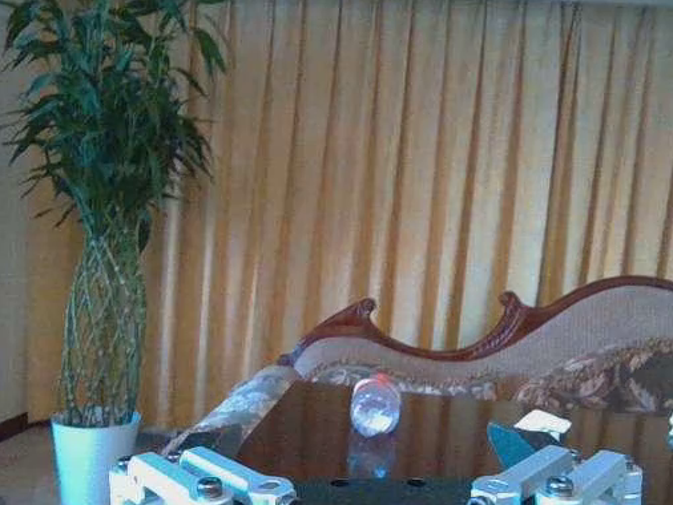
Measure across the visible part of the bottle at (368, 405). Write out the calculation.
True size ≈ 6.5 cm
Edges: (351, 405), (399, 405)
Size in pixels = 399 − 351 = 48 px
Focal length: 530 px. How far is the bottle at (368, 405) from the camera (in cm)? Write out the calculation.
Depth = focal length × true size / size in pixels = 530 × 6.5 / 48 = 71.8 cm
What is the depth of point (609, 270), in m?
2.573
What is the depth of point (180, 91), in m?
2.621
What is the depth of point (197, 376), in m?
2.745
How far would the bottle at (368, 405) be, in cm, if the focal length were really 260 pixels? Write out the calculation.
Depth = focal length × true size / size in pixels = 260 × 6.5 / 48 = 35.2 cm
